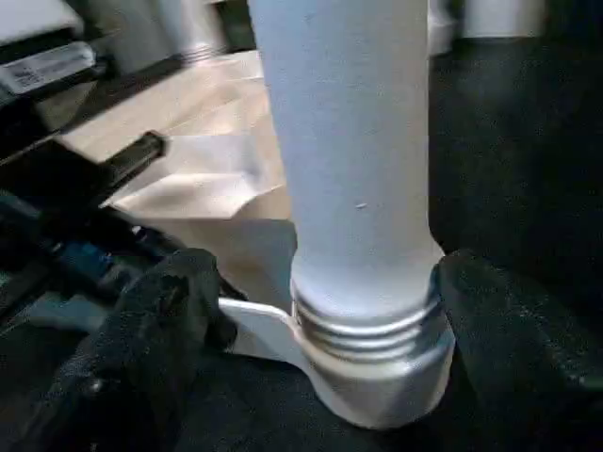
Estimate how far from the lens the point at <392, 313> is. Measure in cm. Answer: 9.5 centimetres
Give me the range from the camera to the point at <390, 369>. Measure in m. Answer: 0.102 metres
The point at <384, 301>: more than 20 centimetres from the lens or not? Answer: Nope
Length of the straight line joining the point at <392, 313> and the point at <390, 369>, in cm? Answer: 1.8 centimetres
